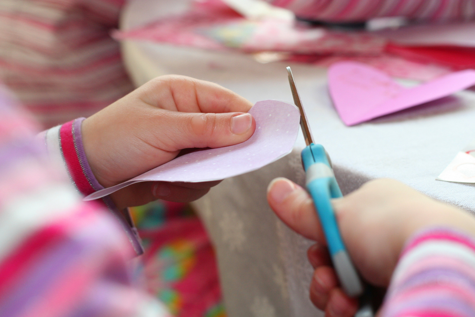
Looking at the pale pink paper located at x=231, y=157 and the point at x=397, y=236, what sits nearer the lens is the point at x=397, y=236.
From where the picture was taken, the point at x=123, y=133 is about 28 cm away.
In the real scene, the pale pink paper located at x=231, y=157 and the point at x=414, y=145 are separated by 10 cm, point to point.
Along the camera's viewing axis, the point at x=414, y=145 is 27 cm out.
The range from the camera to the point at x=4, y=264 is 16 cm.
